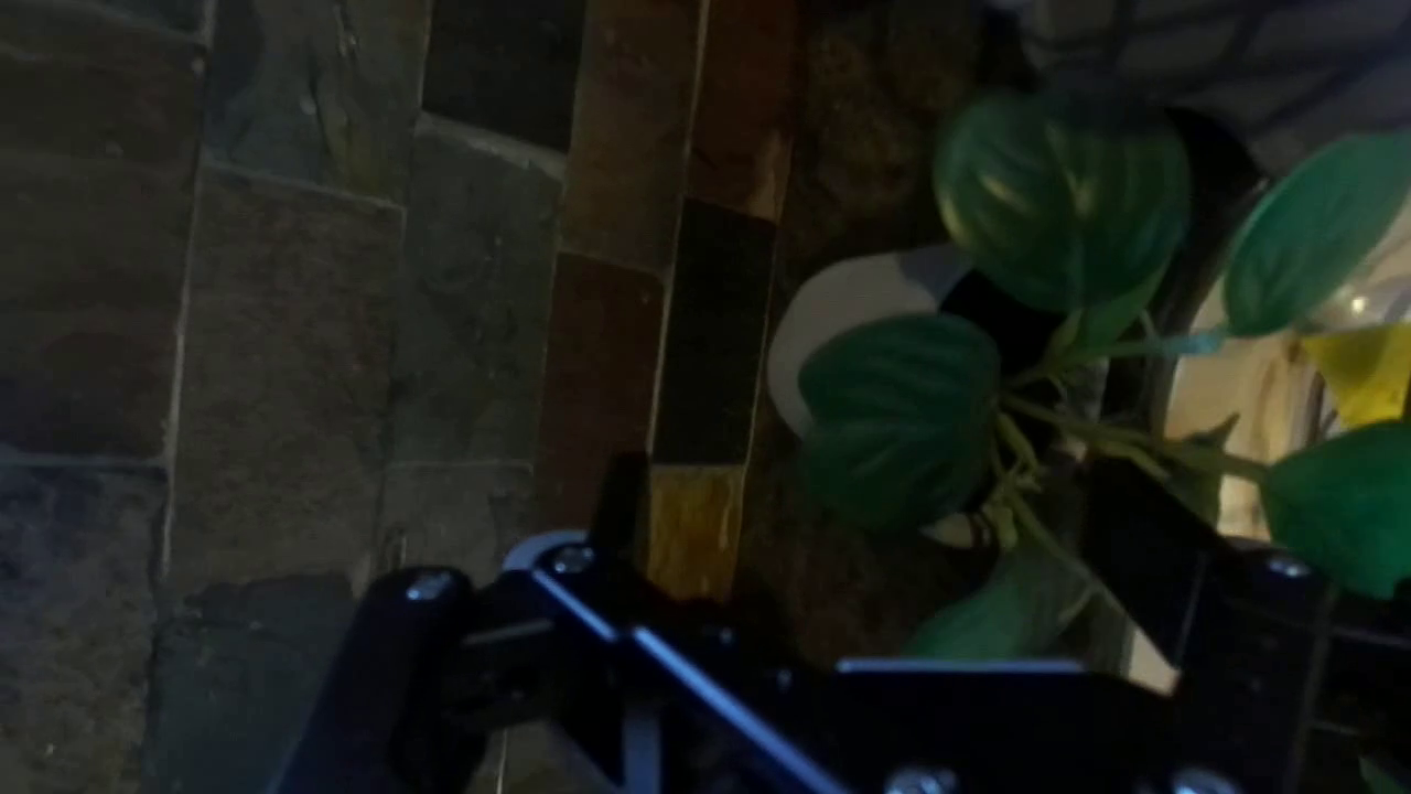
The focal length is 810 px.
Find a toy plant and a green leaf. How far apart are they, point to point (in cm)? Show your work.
Toy plant: pixel (1061, 167), depth ≈ 15.8 cm
Green leaf: pixel (898, 382), depth ≈ 17.1 cm
Gap across the image ≈ 5.1 cm
Depth gap = 17.1 - 15.8 = 1.3 cm
Distance = sqrt(gap across the image^2 + depth gap^2) = sqrt(5.1^2 + 1.3^2) = 5.3 cm
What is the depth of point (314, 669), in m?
0.219
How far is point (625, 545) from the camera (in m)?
0.125
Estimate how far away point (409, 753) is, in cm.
8.1
